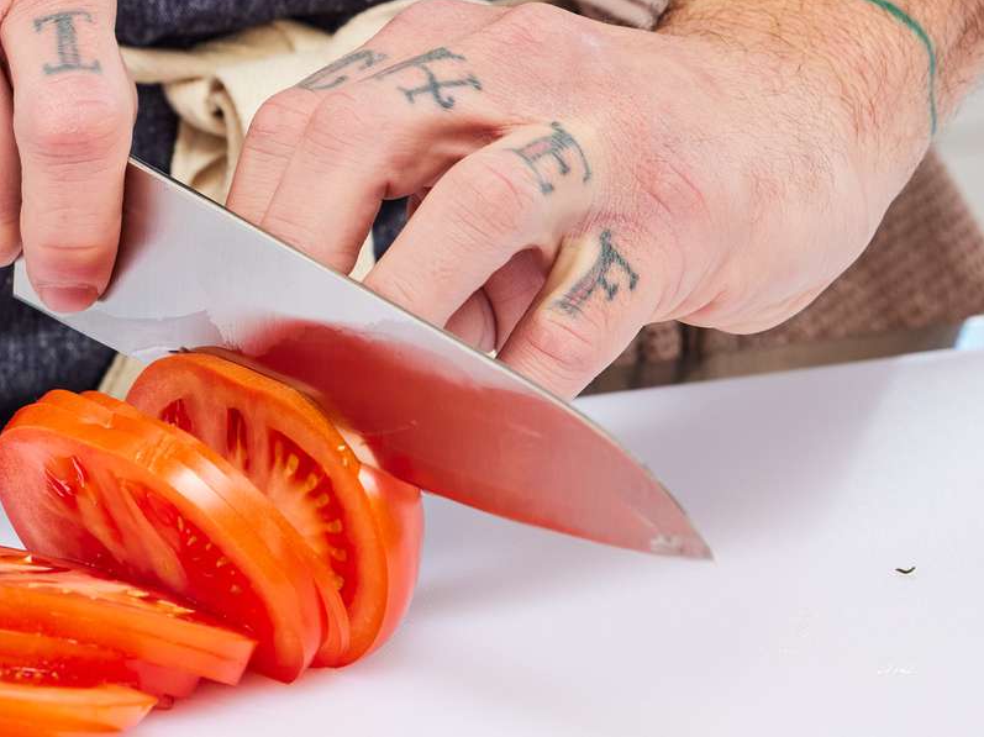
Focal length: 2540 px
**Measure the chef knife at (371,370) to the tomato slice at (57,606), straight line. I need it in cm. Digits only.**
9.0

